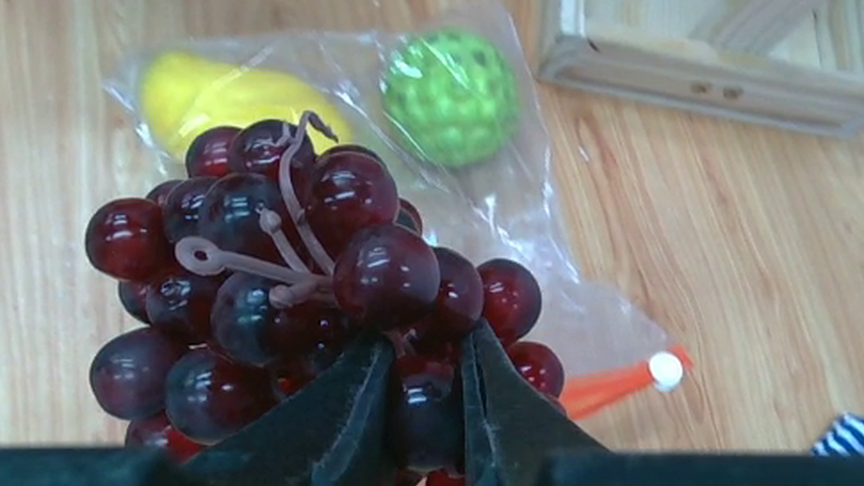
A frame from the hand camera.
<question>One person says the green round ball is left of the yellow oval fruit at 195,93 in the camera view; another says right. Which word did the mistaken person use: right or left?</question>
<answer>left</answer>
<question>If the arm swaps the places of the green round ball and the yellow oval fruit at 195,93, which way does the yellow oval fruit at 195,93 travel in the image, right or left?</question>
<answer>right</answer>
